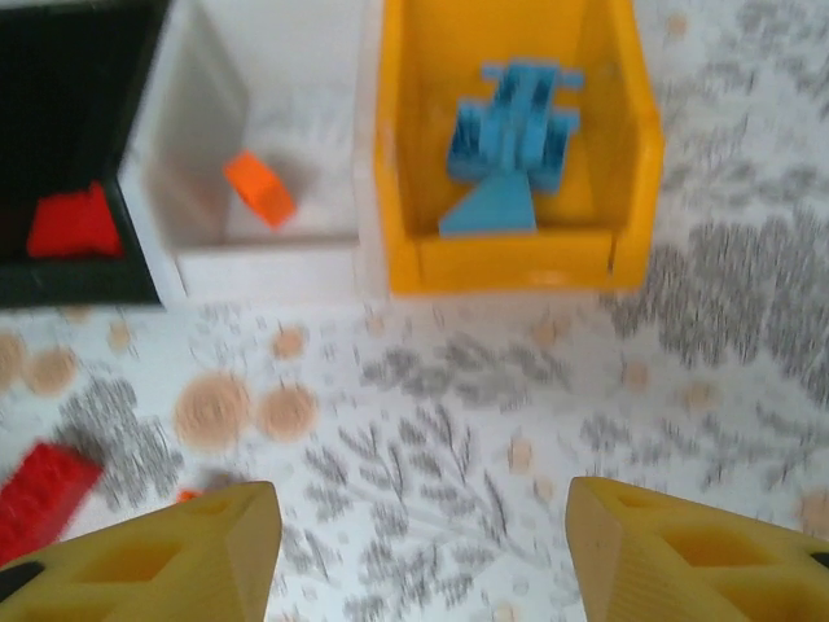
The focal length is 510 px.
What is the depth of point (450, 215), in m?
0.25
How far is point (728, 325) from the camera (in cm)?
25.2
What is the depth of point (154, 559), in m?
0.07
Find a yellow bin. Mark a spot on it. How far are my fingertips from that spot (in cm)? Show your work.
Where the fingertips would meet: at (424, 503), depth ≈ 9.3 cm
Yellow bin: at (512, 264), depth ≈ 23.7 cm
Ahead = object depth − fingertip depth = 23.7 − 9.3 = 14.4 cm
Right of the fingertips ≈ 4.3 cm
Down from the fingertips ≈ -5.7 cm
Distance = √(ahead² + right² + down²) = √(14.4² + 4.3² + (-5.7)²) = 16.1 cm
